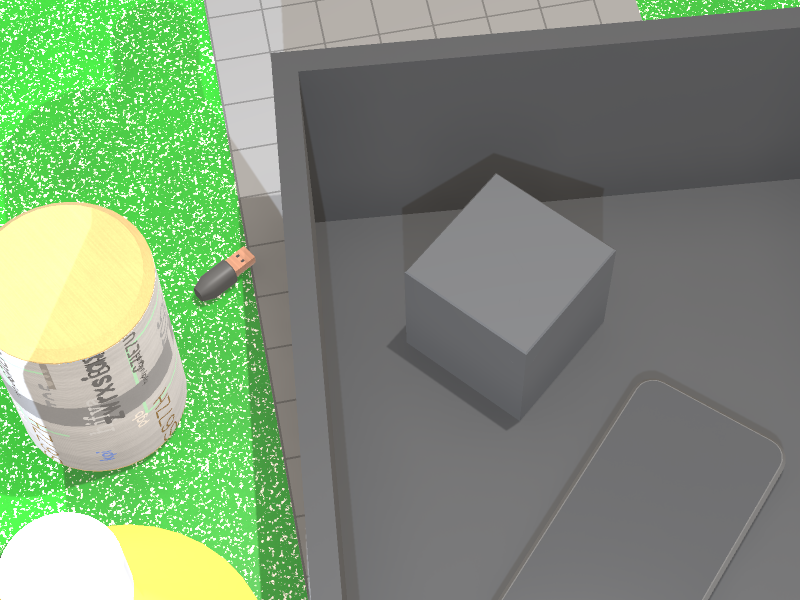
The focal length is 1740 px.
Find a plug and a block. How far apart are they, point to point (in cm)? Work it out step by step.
Plug: at (223, 275), depth: about 79.5 cm
Block: at (507, 295), depth: about 72.4 cm
Difference across the image: about 12.6 cm
Depth difference = 79.5 - 72.4 = 7.1 cm
Distance = sqrt(difference across the image^2 + depth difference^2) = sqrt(12.6^2 + 7.1^2) = 14.5 cm
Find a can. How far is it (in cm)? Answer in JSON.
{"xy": [87, 337], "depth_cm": 67.0}
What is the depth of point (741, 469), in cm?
74.3
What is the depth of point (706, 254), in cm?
80.6
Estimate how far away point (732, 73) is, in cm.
74.7
